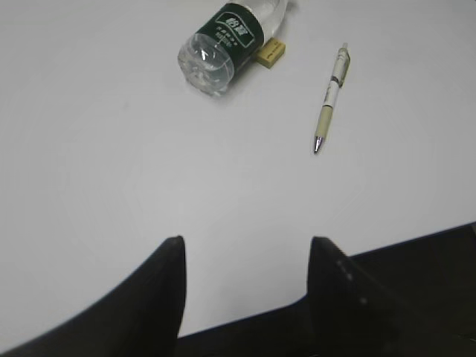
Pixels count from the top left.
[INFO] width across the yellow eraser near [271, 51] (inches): 0.8
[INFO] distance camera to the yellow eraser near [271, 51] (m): 0.410
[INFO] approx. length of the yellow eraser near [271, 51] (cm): 3.4
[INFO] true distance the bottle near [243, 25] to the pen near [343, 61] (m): 0.119
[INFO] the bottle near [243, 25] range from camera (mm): 370
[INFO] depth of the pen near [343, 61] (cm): 40.6
